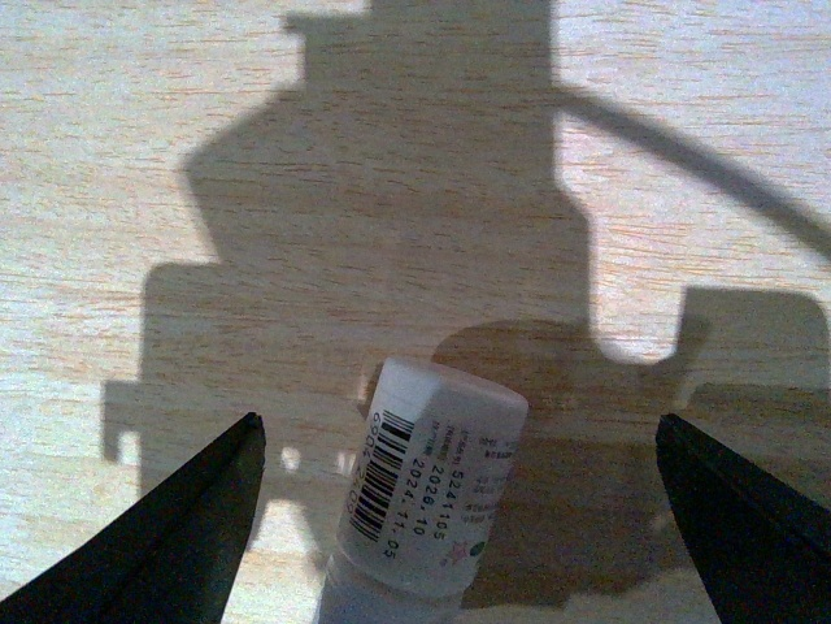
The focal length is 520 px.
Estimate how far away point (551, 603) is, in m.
0.113
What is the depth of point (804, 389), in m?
0.108
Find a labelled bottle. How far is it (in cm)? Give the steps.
Location: (427, 481)
Edges: (351, 487), (491, 523)
Span in the image = √((491 − 351)² + (523 − 487)²) = 145 px
Physical span ≈ 2.7 cm
Distance from the camera = focal length × physical span ÷ span in the image = 520 × 2.7 ÷ 145 = 9.7 cm
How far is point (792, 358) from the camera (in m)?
0.109
